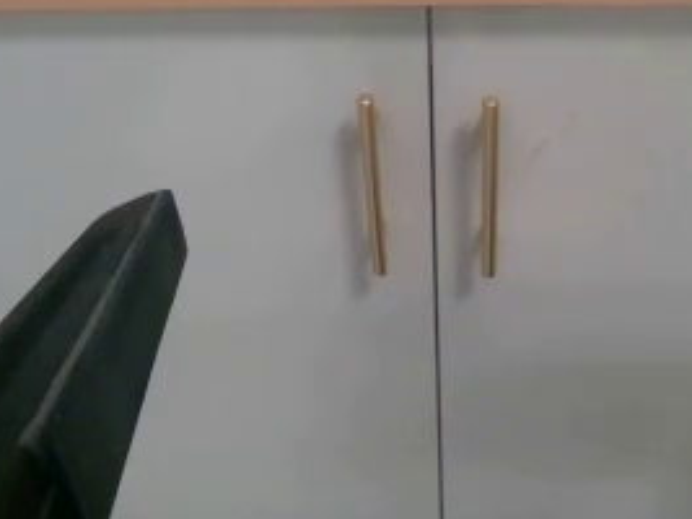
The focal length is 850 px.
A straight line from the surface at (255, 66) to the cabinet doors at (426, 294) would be 224 mm long.
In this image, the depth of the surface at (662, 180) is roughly 570 mm.
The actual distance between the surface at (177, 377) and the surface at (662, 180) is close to 436 mm.
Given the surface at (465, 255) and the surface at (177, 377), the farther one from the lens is the surface at (177, 377).
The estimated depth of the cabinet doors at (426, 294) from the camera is 665 mm.
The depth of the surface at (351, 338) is 707 mm.
